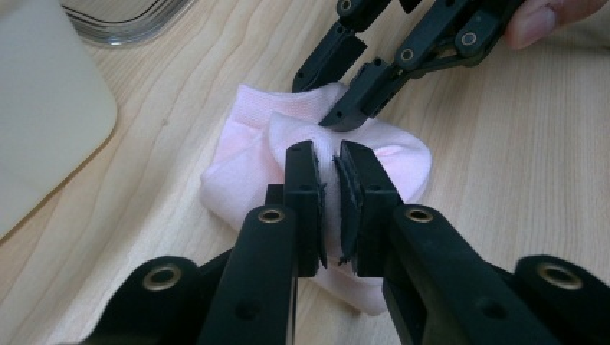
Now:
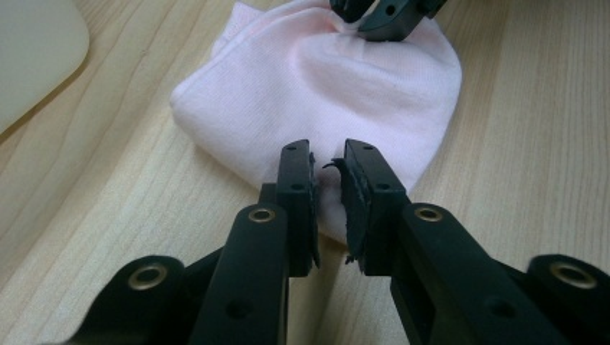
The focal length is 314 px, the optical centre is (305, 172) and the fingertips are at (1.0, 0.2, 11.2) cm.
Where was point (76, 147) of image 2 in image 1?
[105, 212]
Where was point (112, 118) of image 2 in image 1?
[137, 185]
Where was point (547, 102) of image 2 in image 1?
[516, 171]
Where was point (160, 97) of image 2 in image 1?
[178, 165]
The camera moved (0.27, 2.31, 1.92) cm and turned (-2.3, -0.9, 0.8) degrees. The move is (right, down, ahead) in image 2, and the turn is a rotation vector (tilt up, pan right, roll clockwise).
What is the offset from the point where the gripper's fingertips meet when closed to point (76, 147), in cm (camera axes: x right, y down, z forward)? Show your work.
In image 1: (105, 212)
Lens distortion: small
Corrected for the turn = (105, 212) rotated by (2.3, 0.9, -0.8) degrees = (113, 202)
Disparity in y = 202 - 147 = 55 px
Pixels from centre = 202 - 172 = 30 px
Depth = (focal length * move down - pixels from centre * move ahead) / disparity = (314 * 2.31 - 30 * 1.92) / 55 = (725.34 - 57.6) / 55 = 667.74 / 55 = 12.1 cm
Right of the camera = (x - centre x) * depth / focal length = (76 - 305) * 12.1 / 314 = -8.8 cm
Down from the camera = (y - centre y) * depth / focal length = (147 - 172) * 12.1 / 314 = -1.0 cm
Offset = (right, down, depth) - fingertips = (-8.8, -1.0, 12.1) - (1.0, 0.2, 11.2) = (-9.8, -1.2, 0.9) cm
Between the fingers? no
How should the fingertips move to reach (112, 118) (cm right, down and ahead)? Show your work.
In image 1: (137, 185)
Lens distortion: small
Corrected for the turn = (137, 185) rotated by (2.3, 0.9, -0.8) degrees = (144, 175)
Disparity in y = 175 - 118 = 57 px
Pixels from centre = 175 - 172 = 3 px
Depth = (focal length * move down - pixels from centre * move ahead) / disparity = (314 * 2.31 - 3 * 1.92) / 57 = (725.34 - 5.76) / 57 = 719.58 / 57 = 12.6 cm
Right of the camera = (x - centre x) * depth / focal length = (112 - 305) * 12.6 / 314 = -7.7 cm
Down from the camera = (y - centre y) * depth / focal length = (118 - 172) * 12.6 / 314 = -2.2 cm
Offset = (right, down, depth) - fingertips = (-7.7, -2.2, 12.6) - (1.0, 0.2, 11.2) = (-8.7, -2.4, 1.4) cm
Between the fingers? no
